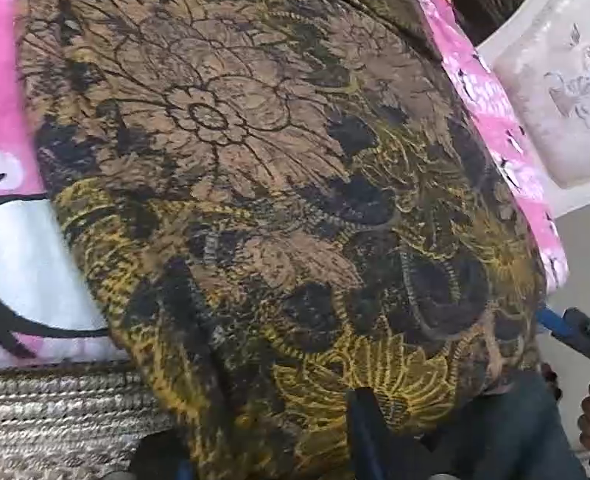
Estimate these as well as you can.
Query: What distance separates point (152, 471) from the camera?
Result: 0.079 metres
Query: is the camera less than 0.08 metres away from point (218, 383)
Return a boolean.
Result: false
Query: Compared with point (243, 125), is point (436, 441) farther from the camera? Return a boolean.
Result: true
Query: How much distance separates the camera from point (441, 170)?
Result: 0.282 metres
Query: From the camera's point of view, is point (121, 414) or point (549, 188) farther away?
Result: point (549, 188)
